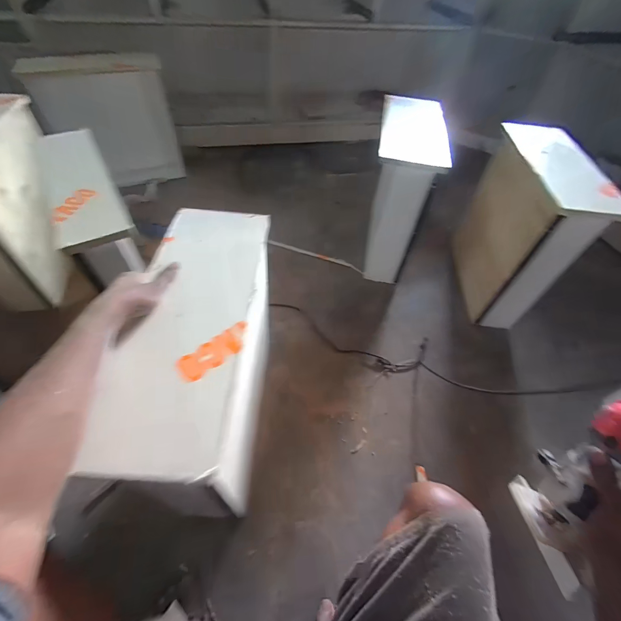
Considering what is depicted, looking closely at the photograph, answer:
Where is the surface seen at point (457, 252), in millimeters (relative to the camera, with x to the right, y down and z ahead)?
(540, -215, 1144)

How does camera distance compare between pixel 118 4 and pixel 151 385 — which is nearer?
pixel 151 385

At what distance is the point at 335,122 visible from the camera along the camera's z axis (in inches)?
90.25

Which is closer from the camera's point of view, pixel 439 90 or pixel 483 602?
pixel 483 602

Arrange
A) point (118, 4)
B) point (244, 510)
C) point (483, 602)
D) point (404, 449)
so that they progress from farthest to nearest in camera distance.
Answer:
point (118, 4), point (404, 449), point (244, 510), point (483, 602)

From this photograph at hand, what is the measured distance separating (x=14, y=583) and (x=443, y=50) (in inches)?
97.82

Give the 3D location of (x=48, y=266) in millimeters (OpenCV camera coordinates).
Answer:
(-861, -144, 1021)

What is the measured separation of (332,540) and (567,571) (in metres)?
0.43

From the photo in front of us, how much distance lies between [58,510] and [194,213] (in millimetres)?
695

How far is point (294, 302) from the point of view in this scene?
1.08 meters

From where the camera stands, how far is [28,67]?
46.12 inches

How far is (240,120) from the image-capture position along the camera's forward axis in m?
2.33

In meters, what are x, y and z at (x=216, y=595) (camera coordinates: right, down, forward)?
(-0.187, 0.570, 0.621)

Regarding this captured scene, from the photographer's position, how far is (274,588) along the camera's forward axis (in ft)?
2.08

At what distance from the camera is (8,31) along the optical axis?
1.40 m

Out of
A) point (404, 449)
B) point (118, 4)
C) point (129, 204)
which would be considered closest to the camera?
point (404, 449)

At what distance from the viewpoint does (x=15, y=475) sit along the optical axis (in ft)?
0.78

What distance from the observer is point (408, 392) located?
970 mm

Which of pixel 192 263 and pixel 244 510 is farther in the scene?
pixel 244 510

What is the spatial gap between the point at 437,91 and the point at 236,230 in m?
2.05

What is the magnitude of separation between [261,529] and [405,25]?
2491 mm

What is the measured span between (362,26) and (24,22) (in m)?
1.73

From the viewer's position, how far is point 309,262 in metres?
1.20
